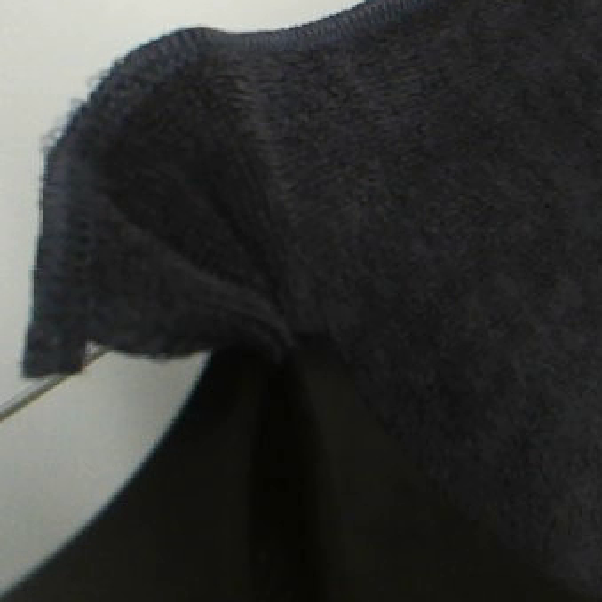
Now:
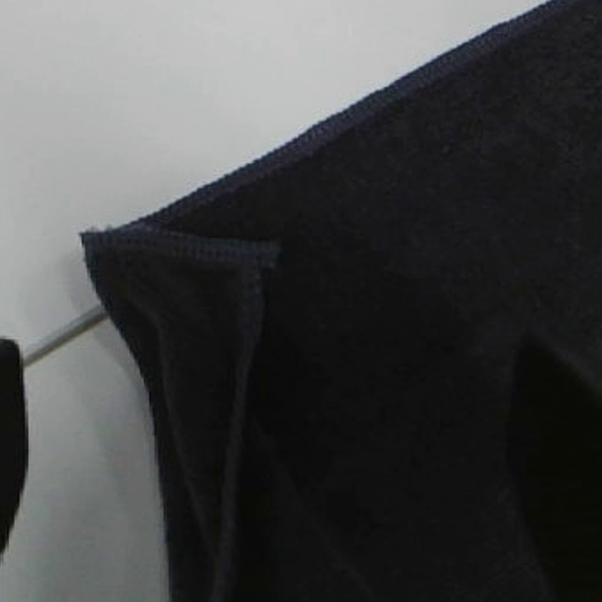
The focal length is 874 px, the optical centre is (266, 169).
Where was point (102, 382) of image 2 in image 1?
[98, 412]
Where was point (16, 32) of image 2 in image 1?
[17, 95]
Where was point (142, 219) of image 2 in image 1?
moved
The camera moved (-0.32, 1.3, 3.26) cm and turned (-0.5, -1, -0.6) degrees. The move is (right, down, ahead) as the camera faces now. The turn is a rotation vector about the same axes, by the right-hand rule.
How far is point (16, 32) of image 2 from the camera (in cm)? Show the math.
Match in image 1: (17, 95)
Lens distortion: small
With the camera's turn undone = (17, 95) rotated by (0.5, 1, 0.6) degrees = (34, 85)
Shift in y = 85 - 32 = 53 px
Pixels from centre = 85 - 169 = -84 px
Depth = (focal length * move down - pixels from centre * move ahead) / shift = (874 * 1.3 - (-84) * 3.26) / 53 = (1136.2 - (-273.84)) / 53 = 1410.04 / 53 = 26.6 cm
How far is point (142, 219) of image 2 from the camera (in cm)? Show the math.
Match in image 1: it moved, so can't triangulate
Depth by eye ≈ 23.3 cm
